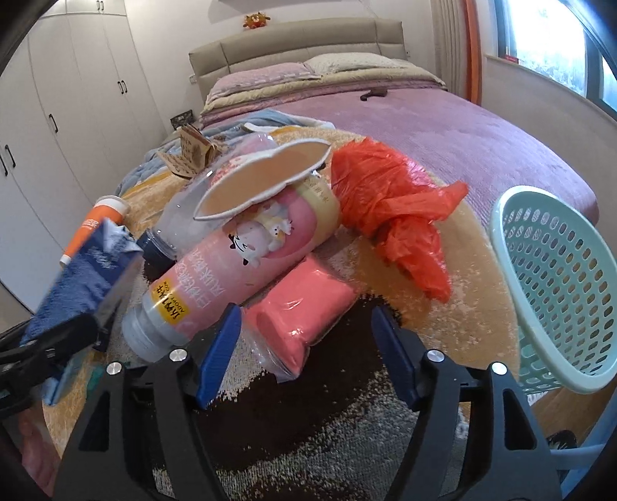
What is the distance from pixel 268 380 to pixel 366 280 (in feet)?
0.29

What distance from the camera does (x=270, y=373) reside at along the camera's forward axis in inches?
4.98

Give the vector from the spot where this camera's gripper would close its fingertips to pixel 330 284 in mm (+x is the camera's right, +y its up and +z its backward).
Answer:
(11, 17, -4)

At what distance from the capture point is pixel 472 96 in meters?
1.41

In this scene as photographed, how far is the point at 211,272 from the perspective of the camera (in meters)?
0.13

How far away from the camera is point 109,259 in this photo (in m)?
0.11

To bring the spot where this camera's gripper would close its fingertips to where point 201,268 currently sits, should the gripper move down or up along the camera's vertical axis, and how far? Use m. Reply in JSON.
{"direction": "up", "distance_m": 0.026}

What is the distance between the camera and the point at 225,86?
123.4 cm

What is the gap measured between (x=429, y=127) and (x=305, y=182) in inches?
34.22

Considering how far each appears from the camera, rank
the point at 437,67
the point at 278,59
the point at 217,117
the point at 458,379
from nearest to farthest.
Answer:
the point at 458,379 → the point at 217,117 → the point at 278,59 → the point at 437,67

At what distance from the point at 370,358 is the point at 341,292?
0.04m

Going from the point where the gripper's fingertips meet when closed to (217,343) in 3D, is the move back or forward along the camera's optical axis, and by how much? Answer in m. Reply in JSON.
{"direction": "back", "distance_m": 0.047}

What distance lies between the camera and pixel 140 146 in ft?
4.53

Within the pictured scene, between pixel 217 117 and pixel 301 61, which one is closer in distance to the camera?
pixel 217 117

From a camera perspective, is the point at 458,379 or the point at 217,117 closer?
the point at 458,379

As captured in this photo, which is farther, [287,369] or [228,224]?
[228,224]

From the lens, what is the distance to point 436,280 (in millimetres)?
114

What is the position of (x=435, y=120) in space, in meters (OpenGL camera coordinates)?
(0.541, 0.555, -0.799)

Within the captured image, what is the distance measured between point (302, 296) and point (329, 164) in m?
0.17

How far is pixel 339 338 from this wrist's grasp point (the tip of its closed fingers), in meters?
0.02

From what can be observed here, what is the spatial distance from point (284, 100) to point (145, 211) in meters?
1.28

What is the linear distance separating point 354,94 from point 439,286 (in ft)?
4.78

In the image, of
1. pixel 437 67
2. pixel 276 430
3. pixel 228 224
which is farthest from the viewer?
pixel 437 67

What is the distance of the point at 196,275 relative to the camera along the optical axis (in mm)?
127

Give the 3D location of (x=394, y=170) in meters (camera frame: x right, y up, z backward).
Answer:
(0.053, 0.049, -0.135)

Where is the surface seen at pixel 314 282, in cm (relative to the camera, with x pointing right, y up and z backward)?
(0.3, -1.9, -13.5)

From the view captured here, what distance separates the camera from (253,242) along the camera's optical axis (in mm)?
135
